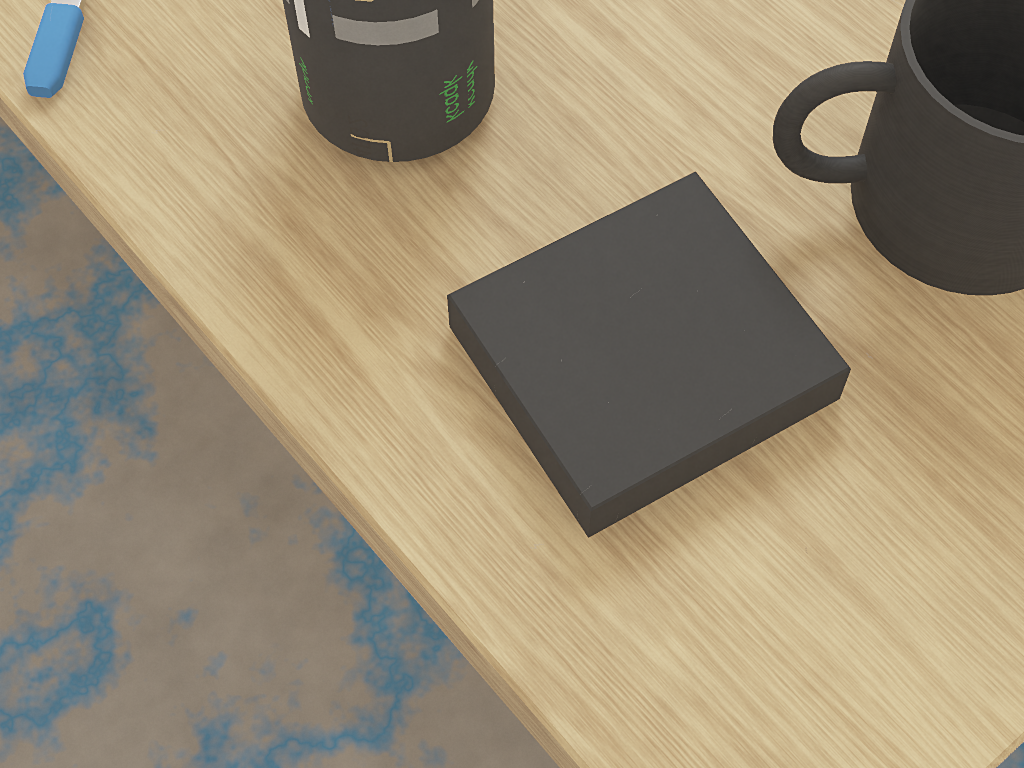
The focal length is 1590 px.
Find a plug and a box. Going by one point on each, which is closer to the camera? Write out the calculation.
Plug: at (53, 47), depth ≈ 62.5 cm
Box: at (645, 351), depth ≈ 54.3 cm
Depths: 54.3 < 62.5
Answer: box
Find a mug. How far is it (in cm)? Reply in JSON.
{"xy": [930, 151], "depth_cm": 52.8}
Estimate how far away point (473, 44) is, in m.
0.568
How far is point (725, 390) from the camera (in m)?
0.535
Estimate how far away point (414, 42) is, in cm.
54.5
